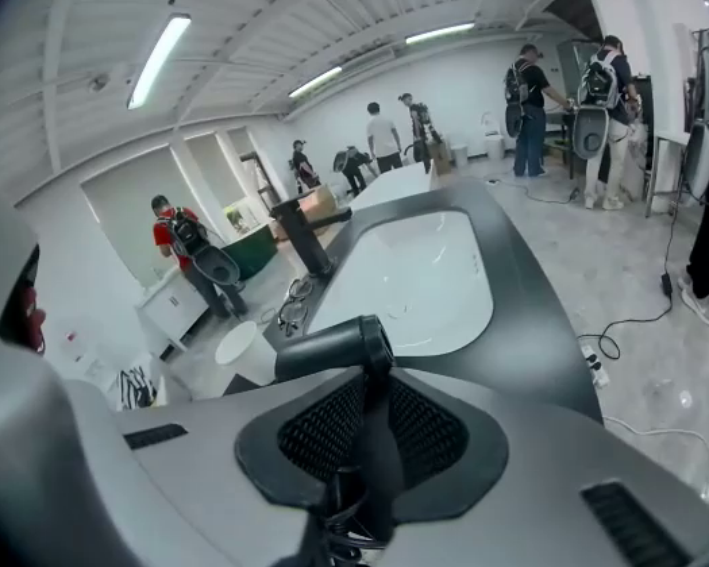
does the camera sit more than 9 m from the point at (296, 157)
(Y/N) N
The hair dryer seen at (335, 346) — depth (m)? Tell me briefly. 0.20 m from the camera.
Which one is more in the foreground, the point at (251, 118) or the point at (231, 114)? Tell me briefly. The nearer one is the point at (231, 114).
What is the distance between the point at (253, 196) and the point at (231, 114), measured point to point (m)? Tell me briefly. Just about 1.69 m.
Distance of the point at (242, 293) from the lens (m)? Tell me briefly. That's 2.80 m.
